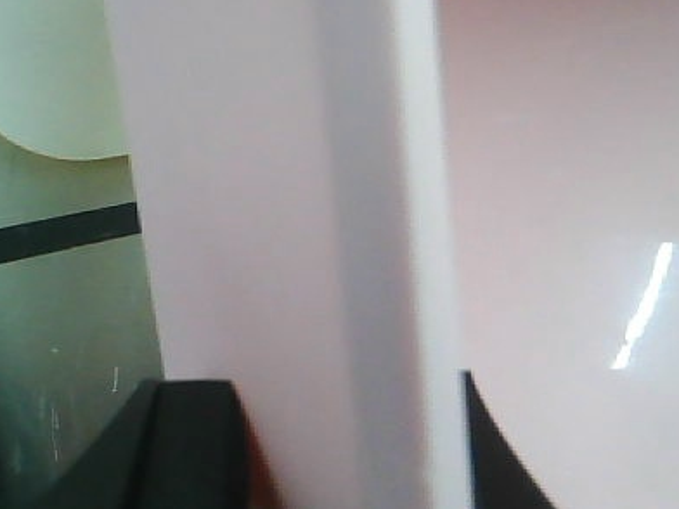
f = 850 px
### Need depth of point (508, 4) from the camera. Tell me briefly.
Around 7.9 in.

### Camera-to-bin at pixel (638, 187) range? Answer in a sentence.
The depth is 8.6 in.

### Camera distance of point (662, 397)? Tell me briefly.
9.1 in.

